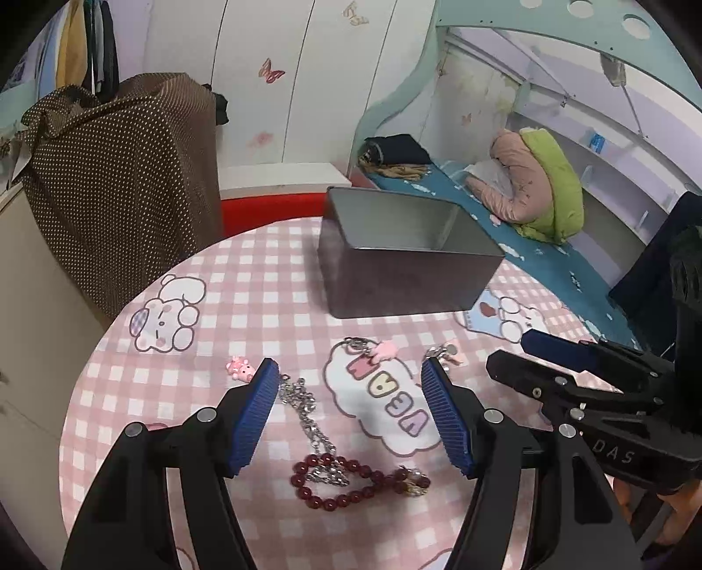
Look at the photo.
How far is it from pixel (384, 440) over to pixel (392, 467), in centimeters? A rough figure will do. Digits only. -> 2
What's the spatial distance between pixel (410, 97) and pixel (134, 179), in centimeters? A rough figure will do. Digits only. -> 143
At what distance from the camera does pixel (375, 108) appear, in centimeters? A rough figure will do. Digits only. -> 123
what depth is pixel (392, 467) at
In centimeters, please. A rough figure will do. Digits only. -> 14
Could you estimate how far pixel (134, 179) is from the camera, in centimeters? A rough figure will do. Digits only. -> 41
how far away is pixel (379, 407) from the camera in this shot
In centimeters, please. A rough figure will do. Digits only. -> 17
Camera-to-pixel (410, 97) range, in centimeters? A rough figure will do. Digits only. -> 122
